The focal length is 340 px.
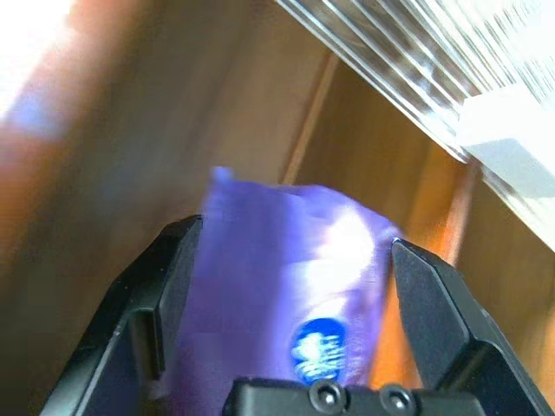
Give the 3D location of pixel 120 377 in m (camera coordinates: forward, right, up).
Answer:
(0.065, -0.030, -0.033)

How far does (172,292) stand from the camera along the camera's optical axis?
0.08 metres

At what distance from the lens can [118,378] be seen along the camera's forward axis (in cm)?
6.4

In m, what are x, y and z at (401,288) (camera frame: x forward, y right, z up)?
(0.107, 0.039, -0.025)

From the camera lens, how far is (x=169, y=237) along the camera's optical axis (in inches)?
3.62

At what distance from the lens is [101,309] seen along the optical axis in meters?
0.07

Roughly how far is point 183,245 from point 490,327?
7.4cm

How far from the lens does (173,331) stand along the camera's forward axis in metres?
0.08

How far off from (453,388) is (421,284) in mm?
27

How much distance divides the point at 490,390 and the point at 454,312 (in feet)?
0.05

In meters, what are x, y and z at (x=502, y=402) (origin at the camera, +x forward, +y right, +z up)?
(0.065, 0.044, -0.038)

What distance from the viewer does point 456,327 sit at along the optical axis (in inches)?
2.93

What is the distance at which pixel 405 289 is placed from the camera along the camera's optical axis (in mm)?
104

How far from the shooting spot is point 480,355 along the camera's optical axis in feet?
0.23

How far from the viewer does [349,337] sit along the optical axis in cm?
11.9
